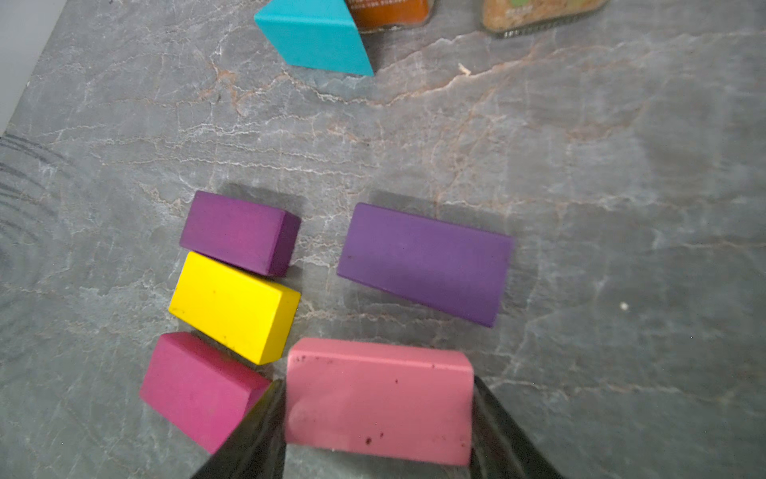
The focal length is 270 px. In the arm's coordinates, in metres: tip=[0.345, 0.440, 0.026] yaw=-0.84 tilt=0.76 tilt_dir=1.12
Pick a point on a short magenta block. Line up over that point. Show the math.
Short magenta block: at (203, 390)
Going straight down, the gripper lands at: (376, 391)
Error right in the image ≈ -0.079 m
Error up in the image ≈ -0.007 m
Image right, in the arm's axes = (cos(yaw), sin(yaw)) = (cos(-0.84), sin(-0.84)) = (0.667, -0.745)
Image up, in the arm's axes = (-sin(yaw), cos(yaw)) = (0.745, 0.667)
Move = error right × image right + error up × image up = -0.079 × (0.667, -0.745) + (-0.007) × (0.745, 0.667) = (-0.058, 0.054) m
Goal = tip + move = (0.345, 0.440) + (-0.058, 0.054) = (0.287, 0.494) m
Length of the move = √((-0.058)² + 0.054²) = 0.079 m
Lined up before moving (within 0.02 m)? 0.079 ≥ 0.02, so no
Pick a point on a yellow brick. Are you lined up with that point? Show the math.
Yellow brick: at (240, 308)
Going straight down, the gripper lands at: (376, 391)
Error right in the image ≈ -0.062 m
Error up in the image ≈ 0.026 m
Image right, in the arm's axes = (cos(yaw), sin(yaw)) = (cos(-0.84), sin(-0.84)) = (0.667, -0.745)
Image up, in the arm's axes = (-sin(yaw), cos(yaw)) = (0.745, 0.667)
Move = error right × image right + error up × image up = -0.062 × (0.667, -0.745) + 0.026 × (0.745, 0.667) = (-0.022, 0.064) m
Goal = tip + move = (0.345, 0.440) + (-0.022, 0.064) = (0.323, 0.504) m
Length of the move = √((-0.022)² + 0.064²) = 0.068 m
Lined up (within 0.02 m)? 0.068 ≥ 0.02, so no
